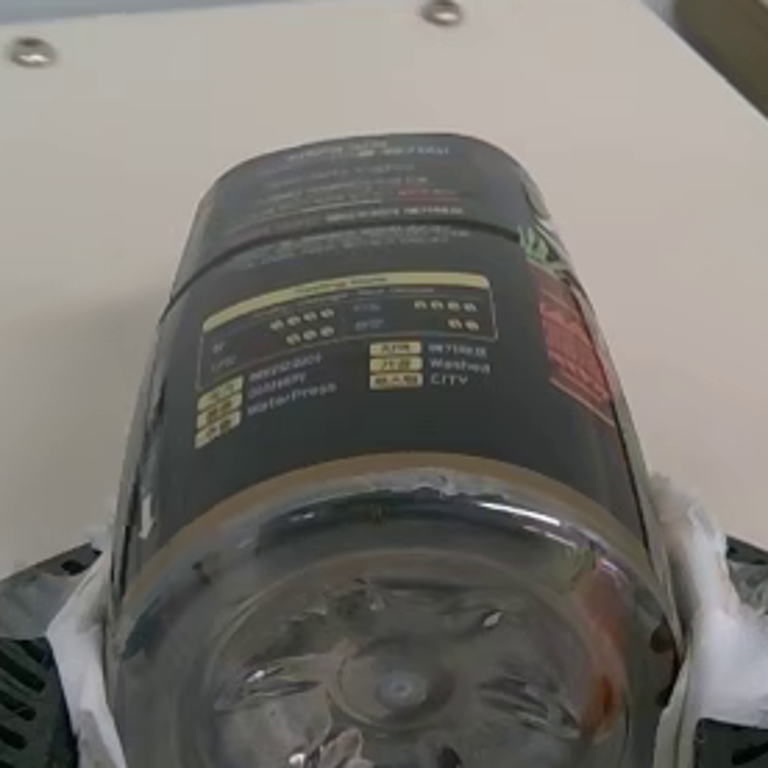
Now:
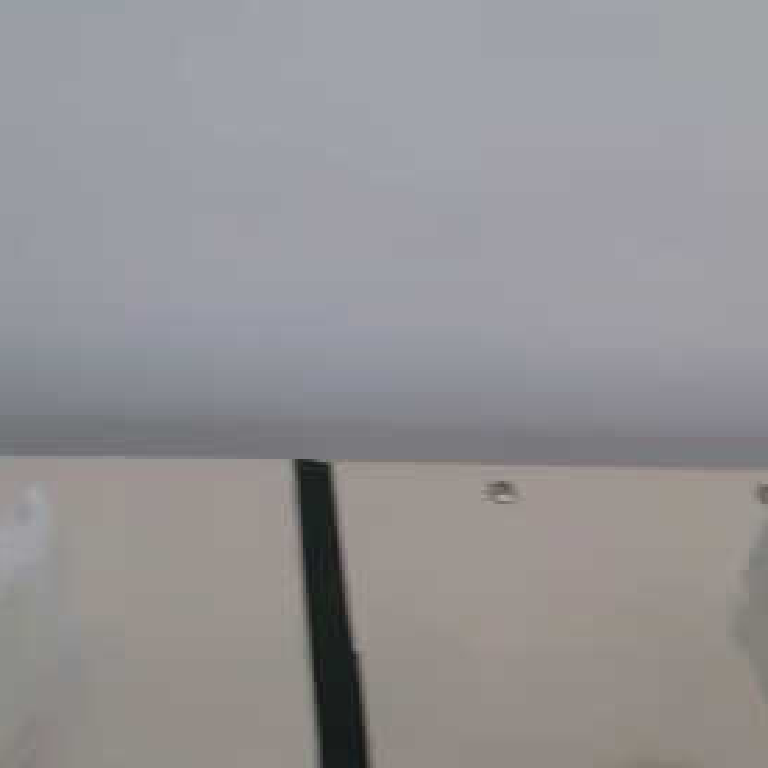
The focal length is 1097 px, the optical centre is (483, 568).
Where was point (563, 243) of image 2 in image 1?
out of view
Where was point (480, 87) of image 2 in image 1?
out of view
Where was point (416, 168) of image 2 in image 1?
out of view
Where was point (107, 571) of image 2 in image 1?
out of view
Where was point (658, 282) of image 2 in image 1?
out of view
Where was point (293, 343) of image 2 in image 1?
out of view
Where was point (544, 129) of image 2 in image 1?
out of view
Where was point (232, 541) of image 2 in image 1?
out of view
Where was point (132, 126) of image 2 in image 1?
out of view
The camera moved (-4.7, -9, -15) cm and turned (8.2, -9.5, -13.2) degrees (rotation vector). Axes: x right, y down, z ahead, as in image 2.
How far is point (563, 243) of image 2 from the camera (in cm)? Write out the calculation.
In image 1: out of view, so can't triangulate
Estimated depth ~ 50.1 cm
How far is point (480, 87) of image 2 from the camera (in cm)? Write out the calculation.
In image 1: out of view, so can't triangulate
Estimated depth ~ 44.5 cm
